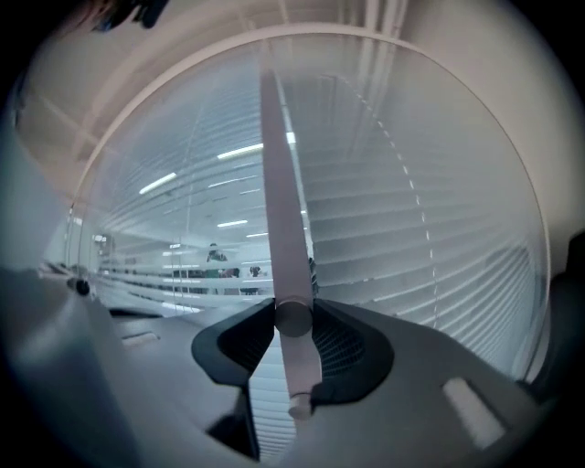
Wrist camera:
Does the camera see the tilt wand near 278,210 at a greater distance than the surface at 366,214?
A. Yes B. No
B.
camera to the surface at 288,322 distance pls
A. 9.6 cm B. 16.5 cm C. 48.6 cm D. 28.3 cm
A.
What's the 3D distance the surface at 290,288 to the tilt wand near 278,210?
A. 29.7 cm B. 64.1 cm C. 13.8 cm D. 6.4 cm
D.
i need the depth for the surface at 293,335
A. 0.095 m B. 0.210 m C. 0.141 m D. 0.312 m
A.
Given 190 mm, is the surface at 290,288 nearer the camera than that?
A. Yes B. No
A.
